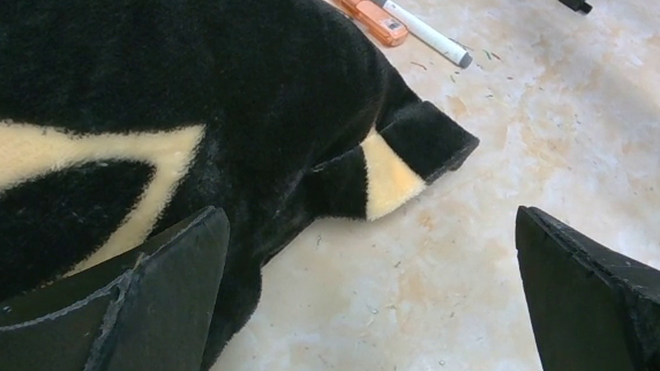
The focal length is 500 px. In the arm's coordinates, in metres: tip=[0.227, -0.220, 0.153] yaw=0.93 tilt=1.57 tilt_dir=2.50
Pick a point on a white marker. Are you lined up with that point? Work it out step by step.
White marker: pixel (452, 51)
Going straight down, the gripper lands at: (319, 367)
Error right in the image ≈ 0.094 m
Error up in the image ≈ 0.259 m
Image right, in the arm's axes = (cos(yaw), sin(yaw)) = (cos(0.93), sin(0.93)) = (0.598, 0.802)
Image up, in the arm's axes = (-sin(yaw), cos(yaw)) = (-0.802, 0.598)
Move = error right × image right + error up × image up = 0.094 × (0.598, 0.802) + 0.259 × (-0.802, 0.598) = (-0.152, 0.230) m
Goal = tip + move = (0.227, -0.220) + (-0.152, 0.230) = (0.075, 0.010) m
Length of the move = √((-0.152)² + 0.230²) = 0.276 m
Lined up (within 0.02 m)? 0.276 ≥ 0.02, so no
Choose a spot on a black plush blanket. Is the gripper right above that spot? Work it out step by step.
Black plush blanket: pixel (126, 81)
Going straight down, the gripper lands at: (319, 367)
Error right in the image ≈ -0.073 m
Error up in the image ≈ 0.022 m
Image right, in the arm's axes = (cos(yaw), sin(yaw)) = (cos(0.93), sin(0.93)) = (0.598, 0.802)
Image up, in the arm's axes = (-sin(yaw), cos(yaw)) = (-0.802, 0.598)
Move = error right × image right + error up × image up = -0.073 × (0.598, 0.802) + 0.022 × (-0.802, 0.598) = (-0.061, -0.045) m
Goal = tip + move = (0.227, -0.220) + (-0.061, -0.045) = (0.166, -0.265) m
Length of the move = √((-0.061)² + (-0.045)²) = 0.076 m
Lined up (within 0.02 m)? 0.076 ≥ 0.02, so no
